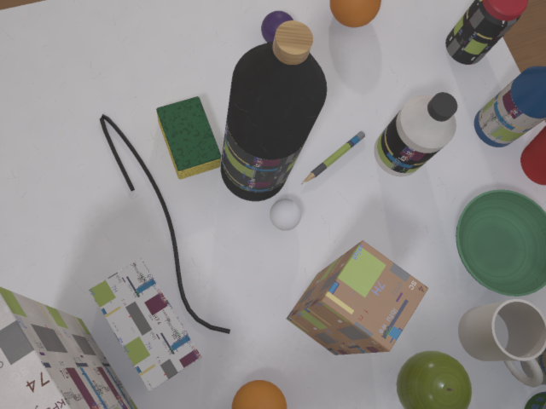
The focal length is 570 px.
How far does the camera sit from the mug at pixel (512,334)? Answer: approximately 70.8 cm
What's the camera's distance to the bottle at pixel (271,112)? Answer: approximately 49.0 cm
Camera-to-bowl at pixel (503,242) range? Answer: approximately 75.0 cm
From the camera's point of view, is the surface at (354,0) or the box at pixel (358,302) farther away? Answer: the surface at (354,0)
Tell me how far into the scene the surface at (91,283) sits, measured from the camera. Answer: approximately 67.1 cm
